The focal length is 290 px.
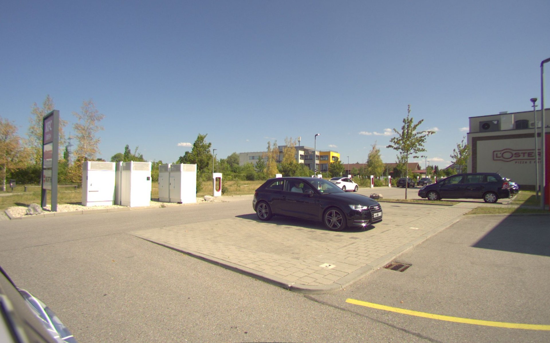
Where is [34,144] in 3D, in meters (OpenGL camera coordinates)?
(-23.54, 2.57, -28.49)

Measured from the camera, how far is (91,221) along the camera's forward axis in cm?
982

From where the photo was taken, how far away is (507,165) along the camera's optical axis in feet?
110

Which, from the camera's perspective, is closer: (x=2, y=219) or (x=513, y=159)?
(x=2, y=219)

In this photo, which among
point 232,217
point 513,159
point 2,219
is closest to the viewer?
point 232,217

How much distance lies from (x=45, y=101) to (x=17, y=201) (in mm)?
16670

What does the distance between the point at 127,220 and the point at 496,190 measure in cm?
1753

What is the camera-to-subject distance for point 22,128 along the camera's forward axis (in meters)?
26.0

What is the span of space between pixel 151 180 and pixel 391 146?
44.5 ft

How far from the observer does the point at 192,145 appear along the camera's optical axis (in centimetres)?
3093

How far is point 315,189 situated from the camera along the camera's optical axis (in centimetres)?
941

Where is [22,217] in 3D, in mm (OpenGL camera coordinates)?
(-9836, -1814, -11331)

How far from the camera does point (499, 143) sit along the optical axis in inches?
1346

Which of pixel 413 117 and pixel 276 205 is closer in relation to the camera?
pixel 276 205

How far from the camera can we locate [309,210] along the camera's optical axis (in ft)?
26.1

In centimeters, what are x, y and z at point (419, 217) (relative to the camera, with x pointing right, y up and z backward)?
(531, -162, -1021)

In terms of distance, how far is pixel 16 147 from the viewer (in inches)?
984

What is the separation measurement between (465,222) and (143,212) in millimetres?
12730

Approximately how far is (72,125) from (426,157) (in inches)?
1282

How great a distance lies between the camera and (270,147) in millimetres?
59608

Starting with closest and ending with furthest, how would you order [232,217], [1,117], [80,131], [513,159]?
1. [232,217]
2. [1,117]
3. [80,131]
4. [513,159]

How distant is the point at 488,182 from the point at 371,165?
176 ft

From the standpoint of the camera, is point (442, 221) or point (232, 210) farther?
point (232, 210)
